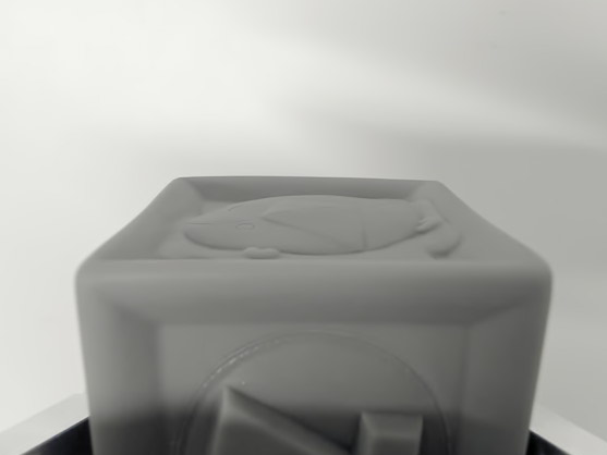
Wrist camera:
Need depth of the spot at column 31, row 253 from the camera. Tell me briefly.
About 22.2 cm from the camera.
How far does the camera sit from the spot at column 582, row 50? Answer in a sentence.
That's 19.4 cm.
I'd like the distance from the camera to the spot at column 277, row 317. Tell me briefly.
Somewhere near 7.3 cm.
What depth would a depth sensor at the camera report for the spot at column 170, row 149? Tell me briefly.
20.8 cm or so.
